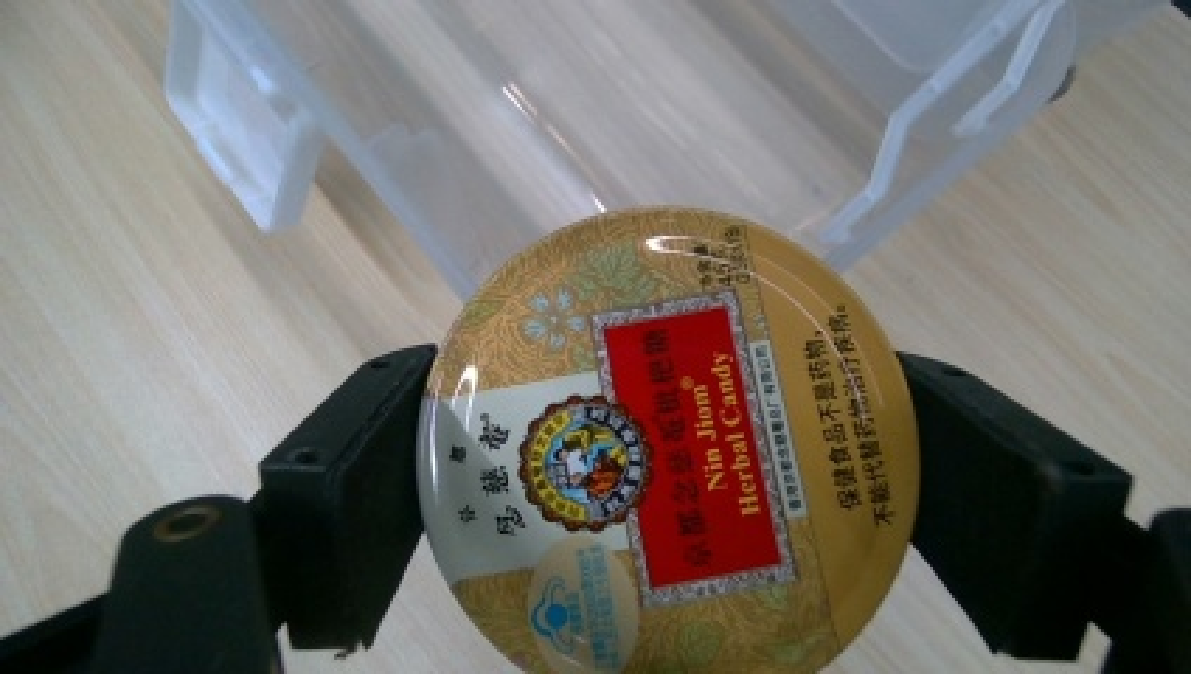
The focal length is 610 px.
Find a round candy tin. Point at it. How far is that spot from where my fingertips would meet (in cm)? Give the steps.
Where the fingertips would meet: pixel (642, 383), depth ≈ 11.2 cm
Round candy tin: pixel (667, 456), depth ≈ 7.9 cm
Forward = object depth - fingertip depth = 7.9 - 11.2 = -3.3 cm
Right of the fingertips ≈ 0.1 cm
Down from the fingertips ≈ 0.7 cm
Total distance = √(forward² + right² + down²) = √((-3.3)² + 0.1² + 0.7²) = 3.4 cm
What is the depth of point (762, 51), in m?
0.283
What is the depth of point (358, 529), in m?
0.069
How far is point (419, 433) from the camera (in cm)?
8.2
